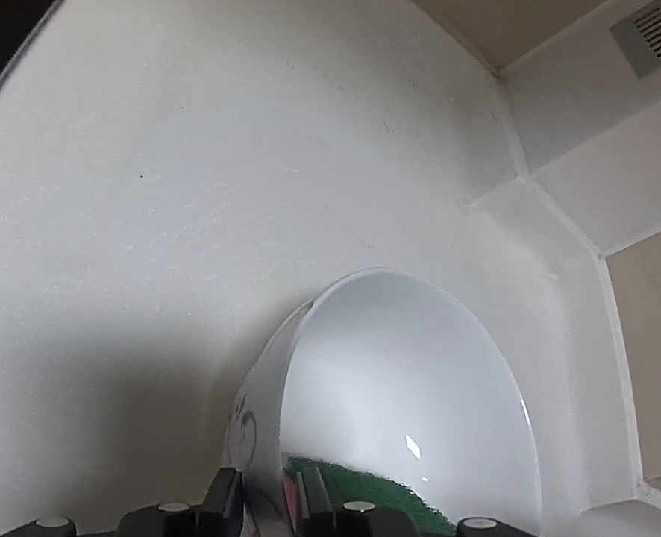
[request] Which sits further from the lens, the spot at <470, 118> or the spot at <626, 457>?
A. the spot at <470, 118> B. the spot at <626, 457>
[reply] A
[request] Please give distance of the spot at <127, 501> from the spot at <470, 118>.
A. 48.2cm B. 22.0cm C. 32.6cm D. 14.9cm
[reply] A
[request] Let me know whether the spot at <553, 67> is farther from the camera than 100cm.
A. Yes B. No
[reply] B
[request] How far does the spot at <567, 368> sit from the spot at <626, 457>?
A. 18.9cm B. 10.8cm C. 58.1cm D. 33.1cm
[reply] B
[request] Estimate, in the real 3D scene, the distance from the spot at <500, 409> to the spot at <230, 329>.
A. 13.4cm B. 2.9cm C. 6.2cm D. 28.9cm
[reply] A
